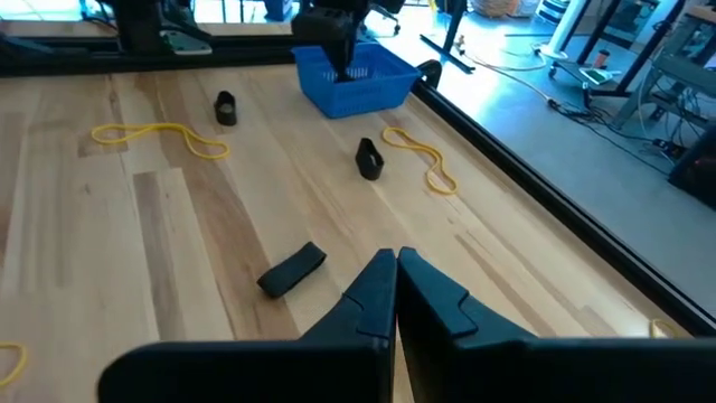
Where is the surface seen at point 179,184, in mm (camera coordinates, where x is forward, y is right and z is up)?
(351, -180, 16)

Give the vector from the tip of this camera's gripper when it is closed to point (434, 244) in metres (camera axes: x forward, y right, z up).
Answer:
(0.245, 0.057, -0.024)

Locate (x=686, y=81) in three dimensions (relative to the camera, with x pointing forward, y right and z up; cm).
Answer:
(231.7, 206.8, 77.0)

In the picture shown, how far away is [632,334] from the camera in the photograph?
1.036 feet

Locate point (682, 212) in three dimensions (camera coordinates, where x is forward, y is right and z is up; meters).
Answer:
(2.002, 1.770, -0.063)

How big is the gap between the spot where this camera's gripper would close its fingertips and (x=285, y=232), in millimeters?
237

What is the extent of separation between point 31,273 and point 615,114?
134.63 inches

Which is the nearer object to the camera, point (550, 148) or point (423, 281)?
point (423, 281)

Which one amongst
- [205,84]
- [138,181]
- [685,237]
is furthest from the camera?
[685,237]

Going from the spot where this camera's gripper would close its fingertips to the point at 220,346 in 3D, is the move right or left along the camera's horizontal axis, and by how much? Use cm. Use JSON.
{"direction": "left", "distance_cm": 2.4}

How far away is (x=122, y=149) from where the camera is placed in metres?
0.37

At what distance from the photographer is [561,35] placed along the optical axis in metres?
3.52

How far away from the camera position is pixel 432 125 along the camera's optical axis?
20.52 inches

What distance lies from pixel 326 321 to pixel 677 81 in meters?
3.23

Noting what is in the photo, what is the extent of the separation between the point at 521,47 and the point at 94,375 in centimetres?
425.5

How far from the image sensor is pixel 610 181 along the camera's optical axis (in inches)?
82.75

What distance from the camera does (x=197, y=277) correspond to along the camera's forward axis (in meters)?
0.28

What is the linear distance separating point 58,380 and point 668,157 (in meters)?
3.20

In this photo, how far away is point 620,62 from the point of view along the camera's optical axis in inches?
128.21

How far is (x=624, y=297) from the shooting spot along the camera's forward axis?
0.35m

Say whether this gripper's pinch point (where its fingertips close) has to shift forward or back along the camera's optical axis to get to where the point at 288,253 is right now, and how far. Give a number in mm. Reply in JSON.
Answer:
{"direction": "forward", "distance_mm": 206}

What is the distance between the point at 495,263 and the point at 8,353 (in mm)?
369

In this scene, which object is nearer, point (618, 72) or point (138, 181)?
point (138, 181)

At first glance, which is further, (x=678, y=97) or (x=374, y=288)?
(x=678, y=97)

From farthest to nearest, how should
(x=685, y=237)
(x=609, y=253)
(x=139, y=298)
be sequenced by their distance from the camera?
(x=685, y=237) → (x=609, y=253) → (x=139, y=298)

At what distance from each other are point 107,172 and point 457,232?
0.35 metres

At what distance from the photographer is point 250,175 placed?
1.243 feet
